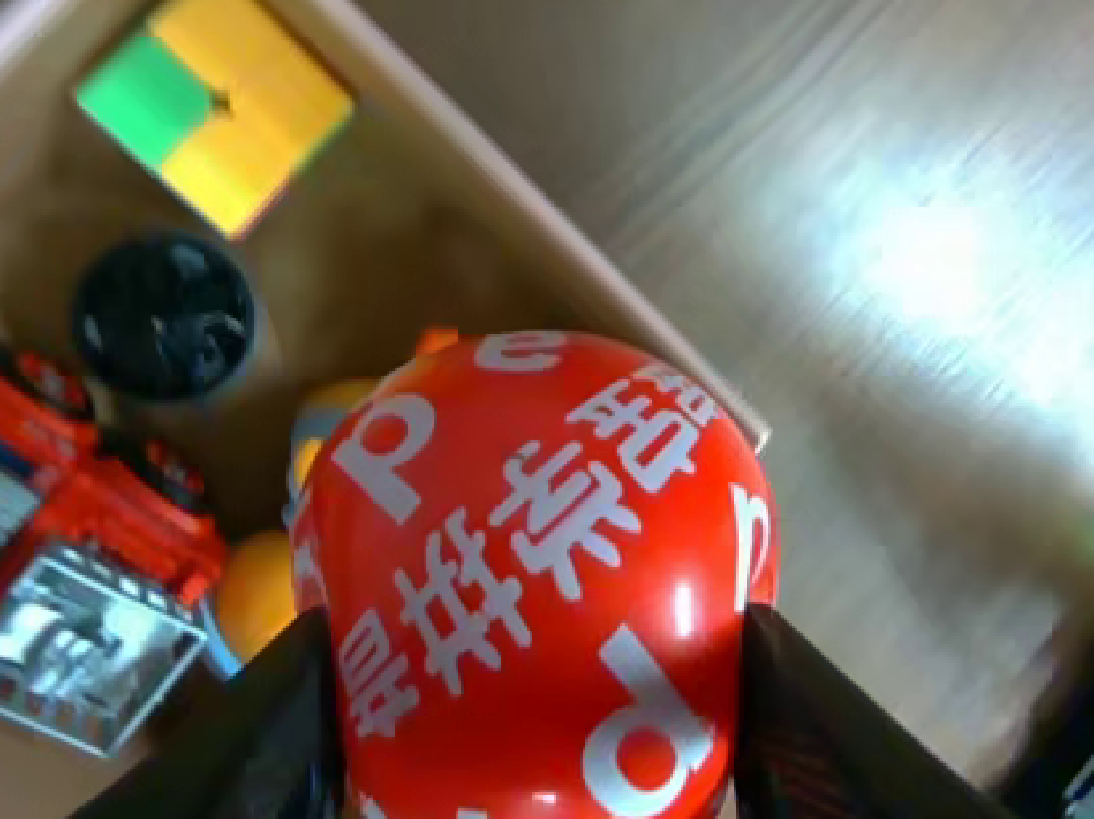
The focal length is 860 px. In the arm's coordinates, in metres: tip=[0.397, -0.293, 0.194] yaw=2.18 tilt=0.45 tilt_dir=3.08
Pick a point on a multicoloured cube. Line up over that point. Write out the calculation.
Multicoloured cube: at (210, 94)
Spot straight below the gripper: (537, 651)
Error right in the image ≈ -0.044 m
Error up in the image ≈ 0.082 m
Image right, in the arm's axes = (cos(yaw), sin(yaw)) = (cos(2.18), sin(2.18)) = (-0.572, 0.820)
Image up, in the arm's axes = (-sin(yaw), cos(yaw)) = (-0.820, -0.572)
Move = error right × image right + error up × image up = -0.044 × (-0.572, 0.820) + 0.082 × (-0.820, -0.572) = (-0.042, -0.083) m
Goal = tip + move = (0.397, -0.293) + (-0.042, -0.083) = (0.355, -0.376) m
Distance to move = √((-0.042)² + (-0.083)²) = 0.093 m
Lined up before moving (within 0.02 m)? 0.093 ≥ 0.02, so no
